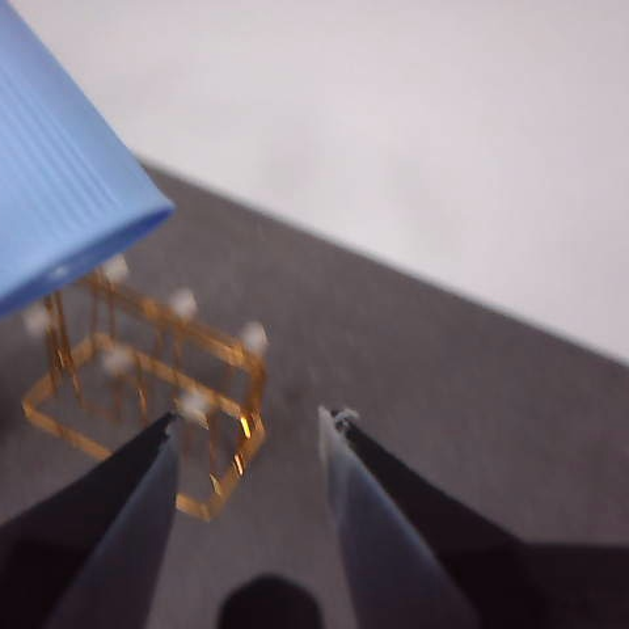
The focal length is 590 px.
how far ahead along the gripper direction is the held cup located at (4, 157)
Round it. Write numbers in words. ten centimetres
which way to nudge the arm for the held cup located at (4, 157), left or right left
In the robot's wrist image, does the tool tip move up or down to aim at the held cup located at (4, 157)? up
